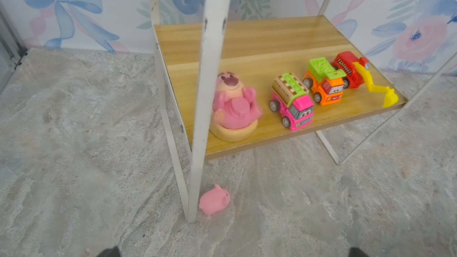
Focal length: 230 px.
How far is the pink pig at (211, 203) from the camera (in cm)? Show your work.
Actual span: about 4.4 cm
Opposite edges: (202, 211), (227, 190)
Span in pixels = sqrt((227 - 202)^2 + (211 - 190)^2) = 33 px
Depth = focal length * actual span / span in pixels = 230 * 4.4 / 33 = 30.7 cm
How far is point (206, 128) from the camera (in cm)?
16.8
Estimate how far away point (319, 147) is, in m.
0.45
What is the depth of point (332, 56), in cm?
33.8
